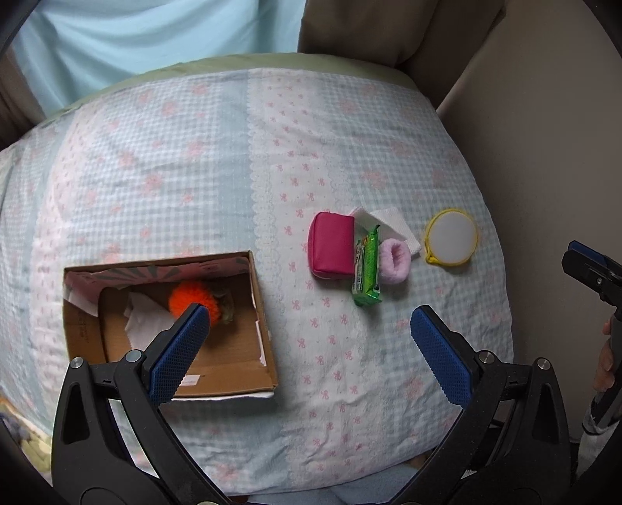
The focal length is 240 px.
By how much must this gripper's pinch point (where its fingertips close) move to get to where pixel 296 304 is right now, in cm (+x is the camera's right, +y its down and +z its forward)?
(-2.4, 7.0, 23.5)

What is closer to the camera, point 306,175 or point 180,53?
point 306,175

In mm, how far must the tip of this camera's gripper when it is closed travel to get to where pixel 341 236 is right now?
244

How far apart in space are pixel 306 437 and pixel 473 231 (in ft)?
1.559

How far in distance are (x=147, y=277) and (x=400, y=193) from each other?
47.9 cm

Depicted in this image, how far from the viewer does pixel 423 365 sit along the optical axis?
1.147 feet

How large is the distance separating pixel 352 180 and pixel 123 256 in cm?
45.6

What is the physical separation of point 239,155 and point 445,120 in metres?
0.784

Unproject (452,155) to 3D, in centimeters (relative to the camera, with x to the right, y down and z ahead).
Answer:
(36.7, -21.4, 51.9)

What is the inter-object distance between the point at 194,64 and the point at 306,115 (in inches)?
16.25

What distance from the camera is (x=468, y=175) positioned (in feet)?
1.658

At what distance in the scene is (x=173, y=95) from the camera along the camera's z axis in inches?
17.45

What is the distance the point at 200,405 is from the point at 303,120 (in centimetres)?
57.7

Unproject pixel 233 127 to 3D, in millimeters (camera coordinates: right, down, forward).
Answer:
(-164, -232, 447)

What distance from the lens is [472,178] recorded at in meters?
0.503

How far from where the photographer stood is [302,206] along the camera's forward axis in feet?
1.368

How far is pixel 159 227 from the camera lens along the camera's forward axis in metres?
0.360

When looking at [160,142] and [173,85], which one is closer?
[160,142]

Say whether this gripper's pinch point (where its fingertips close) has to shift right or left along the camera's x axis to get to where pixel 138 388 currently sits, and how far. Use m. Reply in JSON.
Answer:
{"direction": "left", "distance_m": 0.054}

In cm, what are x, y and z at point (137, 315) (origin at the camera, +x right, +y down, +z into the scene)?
(-28.4, 12.6, 29.9)

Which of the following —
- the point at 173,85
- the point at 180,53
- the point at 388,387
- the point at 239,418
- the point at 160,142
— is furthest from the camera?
the point at 180,53

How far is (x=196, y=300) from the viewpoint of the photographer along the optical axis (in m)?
0.283

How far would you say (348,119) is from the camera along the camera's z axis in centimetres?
49.5

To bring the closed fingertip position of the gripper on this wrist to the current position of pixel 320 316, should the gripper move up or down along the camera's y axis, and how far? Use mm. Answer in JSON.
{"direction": "down", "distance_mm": 89}

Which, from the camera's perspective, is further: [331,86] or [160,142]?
[331,86]

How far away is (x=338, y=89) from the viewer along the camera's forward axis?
1.736ft

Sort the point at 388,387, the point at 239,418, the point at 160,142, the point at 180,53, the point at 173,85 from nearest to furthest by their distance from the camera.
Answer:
the point at 239,418
the point at 388,387
the point at 160,142
the point at 173,85
the point at 180,53
